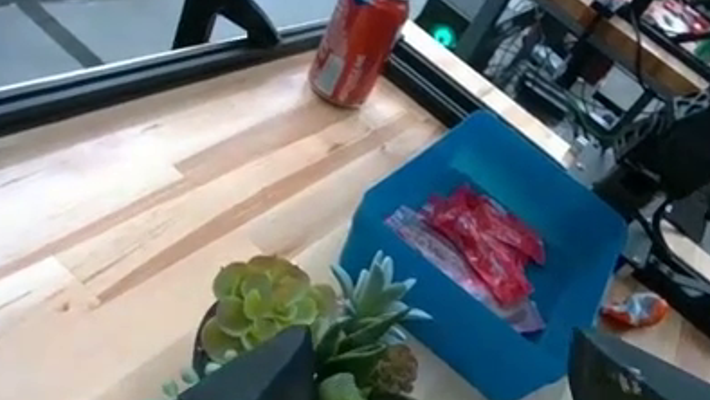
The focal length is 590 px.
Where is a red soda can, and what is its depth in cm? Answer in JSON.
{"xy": [373, 8], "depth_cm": 52.3}
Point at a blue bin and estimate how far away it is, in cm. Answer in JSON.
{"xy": [509, 361], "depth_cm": 39.8}
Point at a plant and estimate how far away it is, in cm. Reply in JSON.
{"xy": [269, 296], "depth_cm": 29.3}
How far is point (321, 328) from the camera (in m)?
0.292
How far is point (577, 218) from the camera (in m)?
0.586
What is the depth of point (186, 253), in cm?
38.8
